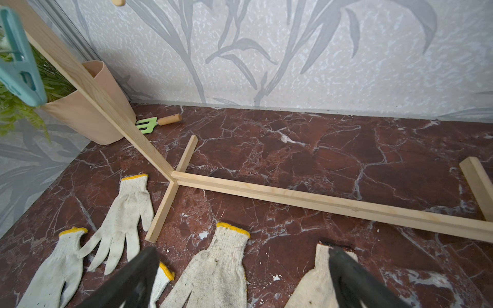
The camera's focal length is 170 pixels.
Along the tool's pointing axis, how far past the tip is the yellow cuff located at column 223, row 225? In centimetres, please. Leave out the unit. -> 19.2
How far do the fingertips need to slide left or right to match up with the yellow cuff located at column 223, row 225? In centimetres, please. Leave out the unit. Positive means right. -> -3.7
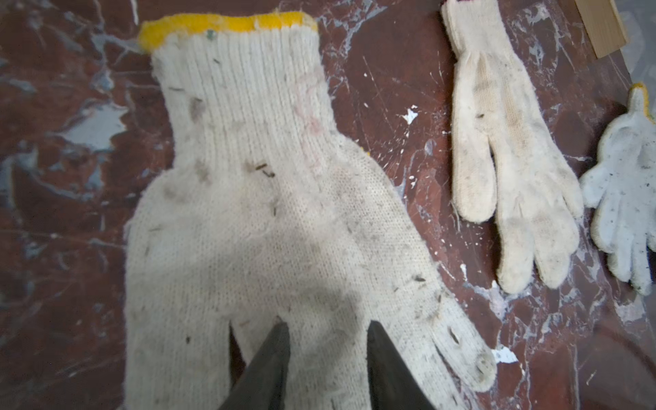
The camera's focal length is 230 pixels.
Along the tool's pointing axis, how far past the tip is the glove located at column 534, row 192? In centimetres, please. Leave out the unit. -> 10.1
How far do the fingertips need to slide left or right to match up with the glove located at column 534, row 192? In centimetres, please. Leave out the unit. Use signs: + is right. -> 16.2
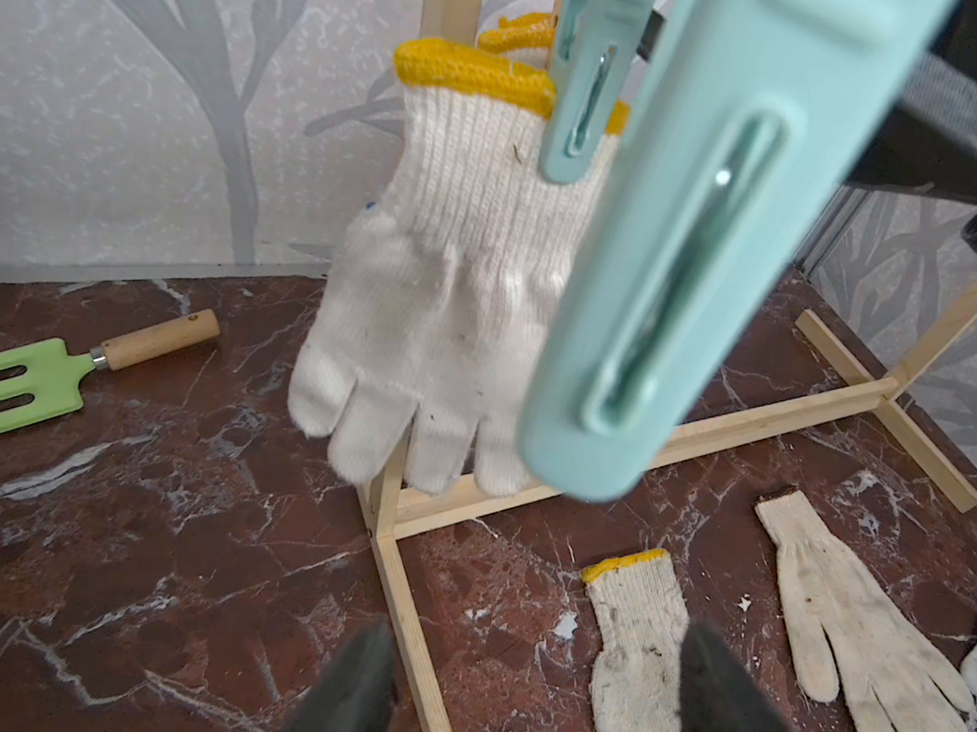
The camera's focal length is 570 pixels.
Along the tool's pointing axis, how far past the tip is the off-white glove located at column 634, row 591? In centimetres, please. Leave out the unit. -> 23.7
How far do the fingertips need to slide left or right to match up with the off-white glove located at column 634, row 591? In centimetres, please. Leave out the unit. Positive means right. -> 7.7
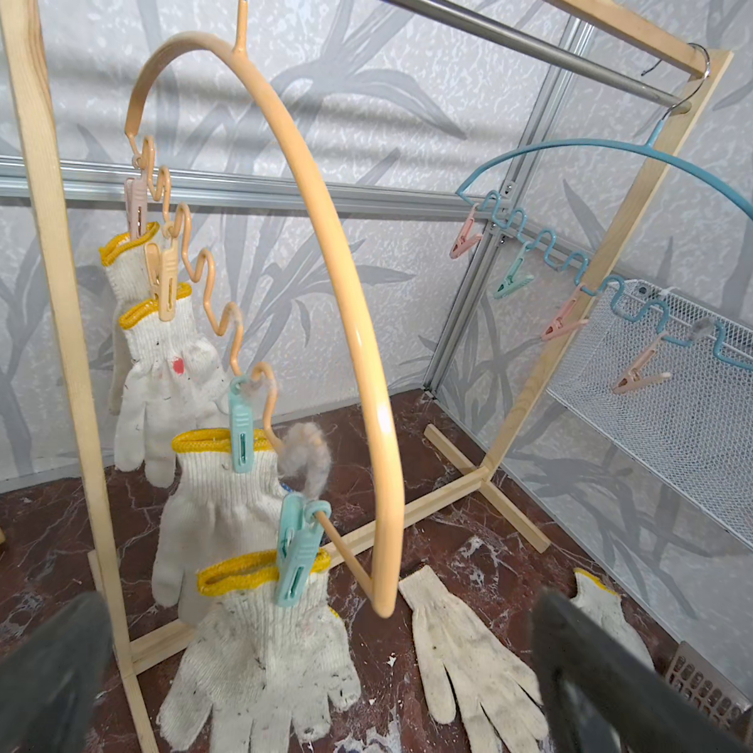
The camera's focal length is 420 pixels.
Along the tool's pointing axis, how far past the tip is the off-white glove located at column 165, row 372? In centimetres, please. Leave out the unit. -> 18.7
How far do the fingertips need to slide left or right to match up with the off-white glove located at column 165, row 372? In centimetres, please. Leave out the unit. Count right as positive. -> -9.9
